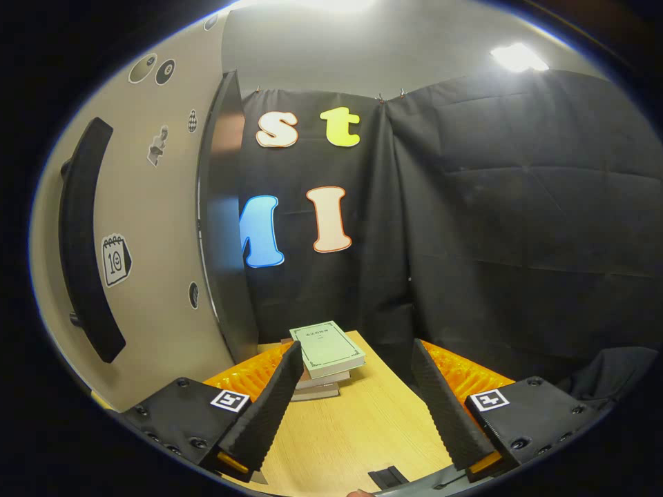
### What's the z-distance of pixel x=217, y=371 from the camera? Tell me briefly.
From where the picture was taken, pixel x=217, y=371 is about 28.7 centimeters away.

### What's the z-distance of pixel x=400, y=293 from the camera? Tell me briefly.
From where the picture was taken, pixel x=400, y=293 is about 88.3 centimeters away.

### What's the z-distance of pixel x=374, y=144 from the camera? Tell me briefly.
From where the picture was taken, pixel x=374, y=144 is about 90.7 centimeters away.

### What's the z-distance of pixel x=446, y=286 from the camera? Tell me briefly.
From where the picture was taken, pixel x=446, y=286 is about 69.8 centimeters away.

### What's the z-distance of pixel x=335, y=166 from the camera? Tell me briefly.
From where the picture was taken, pixel x=335, y=166 is about 88.1 centimeters away.

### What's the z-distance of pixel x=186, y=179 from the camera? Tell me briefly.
From where the picture was taken, pixel x=186, y=179 is about 27.6 centimeters away.

